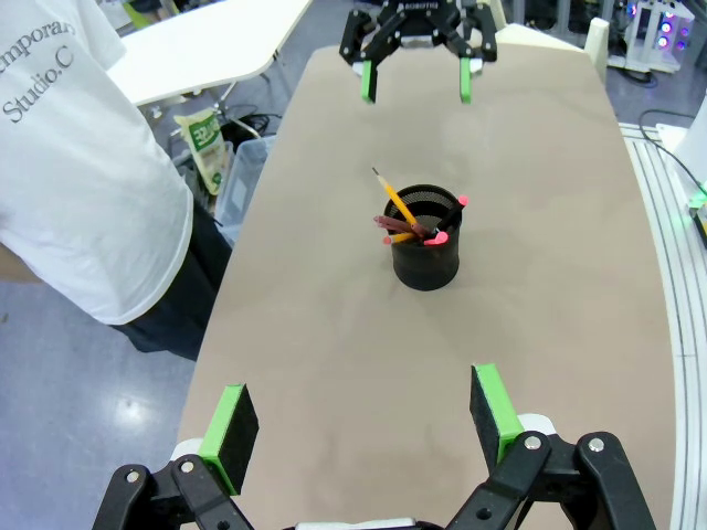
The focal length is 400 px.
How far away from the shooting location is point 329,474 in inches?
15.68

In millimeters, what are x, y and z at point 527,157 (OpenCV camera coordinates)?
(258, -174, 550)

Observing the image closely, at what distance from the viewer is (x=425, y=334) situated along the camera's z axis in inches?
17.93

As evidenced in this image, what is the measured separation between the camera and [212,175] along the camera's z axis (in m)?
1.77

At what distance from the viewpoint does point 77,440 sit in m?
1.49

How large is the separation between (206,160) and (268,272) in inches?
56.10

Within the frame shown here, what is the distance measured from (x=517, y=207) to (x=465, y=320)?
18.2 cm

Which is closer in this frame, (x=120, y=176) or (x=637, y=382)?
(x=637, y=382)

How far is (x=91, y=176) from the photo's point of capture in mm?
447

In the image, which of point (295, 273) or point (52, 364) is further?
point (52, 364)

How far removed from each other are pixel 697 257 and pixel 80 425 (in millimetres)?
2327

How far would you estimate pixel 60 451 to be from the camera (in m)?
1.47

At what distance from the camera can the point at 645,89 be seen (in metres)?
1.78

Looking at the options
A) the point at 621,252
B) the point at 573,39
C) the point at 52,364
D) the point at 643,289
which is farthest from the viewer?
the point at 573,39

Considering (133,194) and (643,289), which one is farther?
(133,194)

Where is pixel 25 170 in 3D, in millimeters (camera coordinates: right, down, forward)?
(-401, -124, 357)

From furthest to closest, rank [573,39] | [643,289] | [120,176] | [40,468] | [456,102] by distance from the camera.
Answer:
[573,39]
[40,468]
[456,102]
[120,176]
[643,289]

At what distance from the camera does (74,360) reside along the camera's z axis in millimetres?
1703

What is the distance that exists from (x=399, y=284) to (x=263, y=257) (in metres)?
0.20

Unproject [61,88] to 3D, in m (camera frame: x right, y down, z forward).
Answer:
(-0.378, -0.237, 0.376)

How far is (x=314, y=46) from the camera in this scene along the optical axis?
253.3cm

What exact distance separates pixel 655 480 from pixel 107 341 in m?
2.11

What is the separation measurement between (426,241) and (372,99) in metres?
0.15
